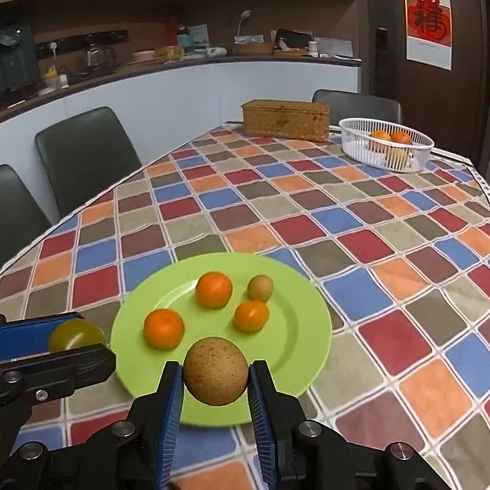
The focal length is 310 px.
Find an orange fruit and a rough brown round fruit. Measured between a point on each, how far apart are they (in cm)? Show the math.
Orange fruit: at (164, 329), depth ≈ 29.2 cm
Rough brown round fruit: at (214, 367), depth ≈ 11.1 cm
Difference in the image plane ≈ 5.0 cm
Depth difference = 29.2 - 11.1 = 18.1 cm
Distance = √(difference in the image plane² + depth difference²) = √(5.0² + 18.1²) = 18.8 cm
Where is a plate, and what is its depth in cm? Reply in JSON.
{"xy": [293, 342], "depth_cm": 29.0}
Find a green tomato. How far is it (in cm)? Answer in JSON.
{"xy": [77, 333], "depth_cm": 13.2}
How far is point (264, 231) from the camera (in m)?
0.460
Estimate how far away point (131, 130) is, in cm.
126.4
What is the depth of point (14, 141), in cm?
81.0
